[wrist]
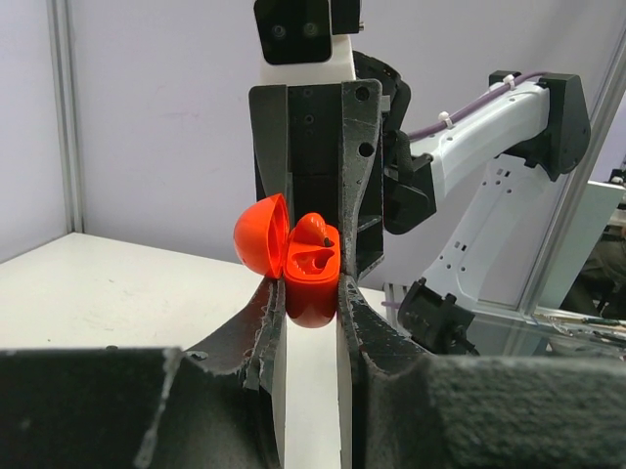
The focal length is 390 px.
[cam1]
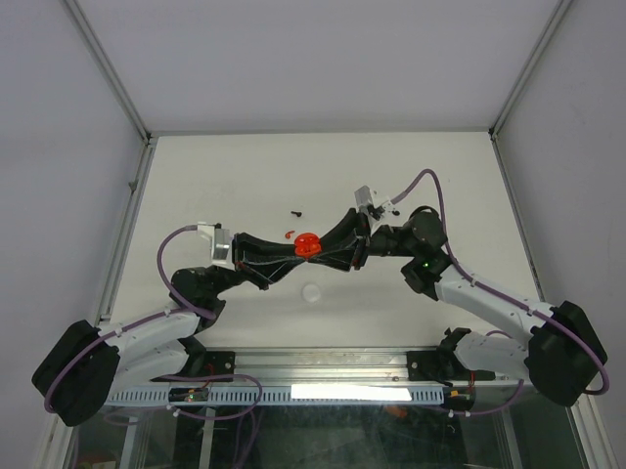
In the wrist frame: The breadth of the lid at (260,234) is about 0.8 inches.
